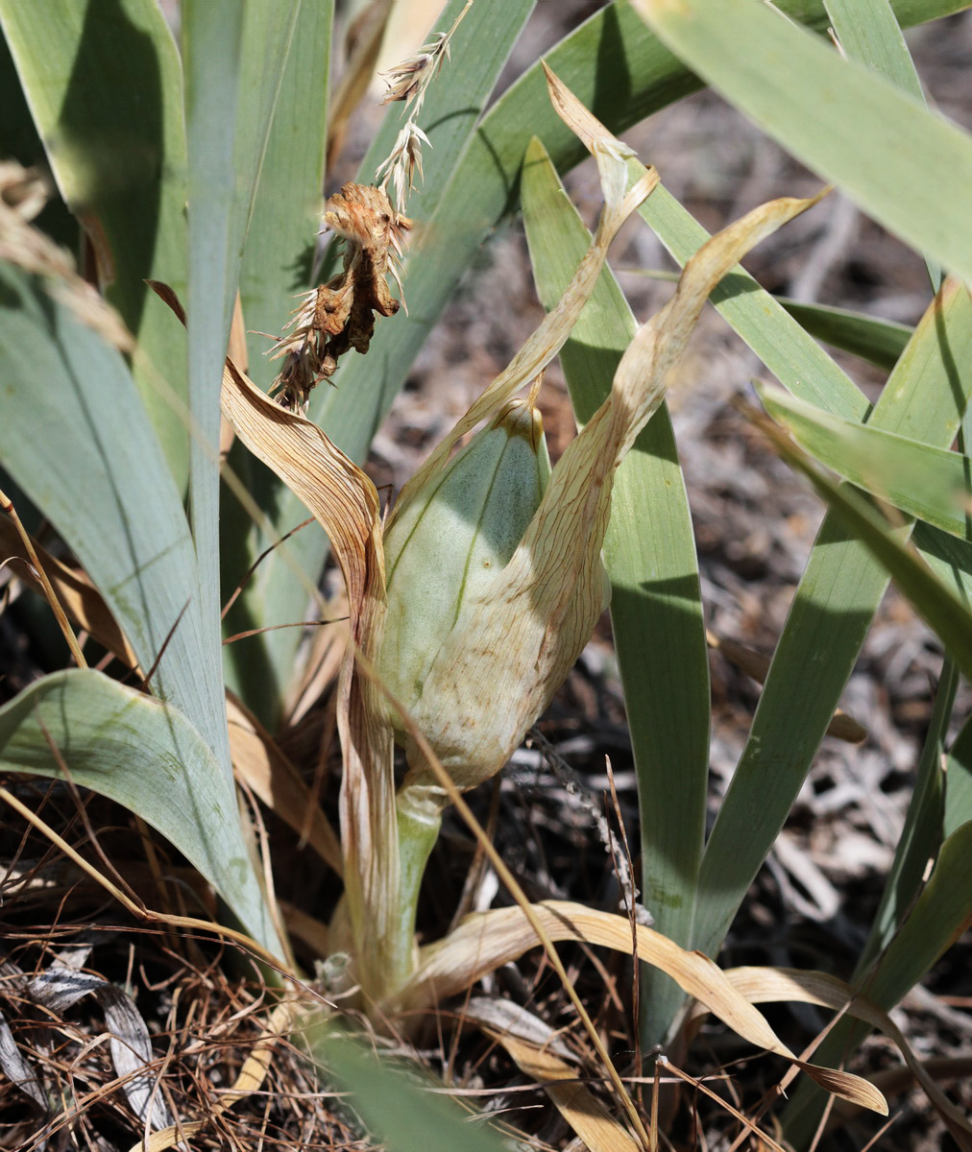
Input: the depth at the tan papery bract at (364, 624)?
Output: 0.160 metres
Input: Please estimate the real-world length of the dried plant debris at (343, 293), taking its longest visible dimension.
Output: 0.029 metres
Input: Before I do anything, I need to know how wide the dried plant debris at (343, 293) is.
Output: 0.010 metres
